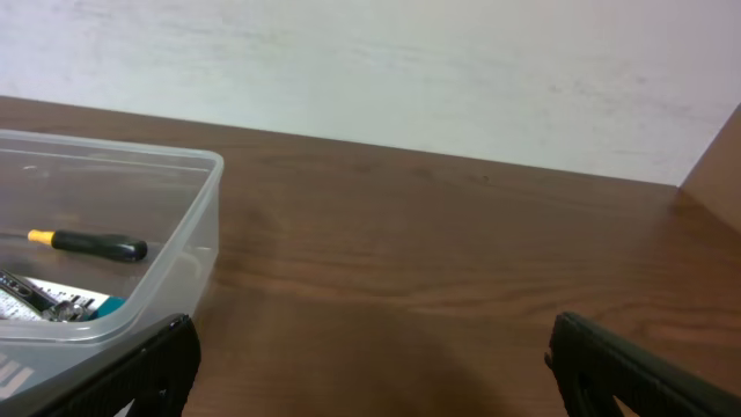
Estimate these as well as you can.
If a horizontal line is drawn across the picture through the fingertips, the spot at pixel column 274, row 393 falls below it.
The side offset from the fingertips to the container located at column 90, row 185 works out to 240mm to the left.
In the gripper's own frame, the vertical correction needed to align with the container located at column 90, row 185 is 46mm down.
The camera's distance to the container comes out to 321mm.
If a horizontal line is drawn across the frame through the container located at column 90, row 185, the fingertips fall below it.
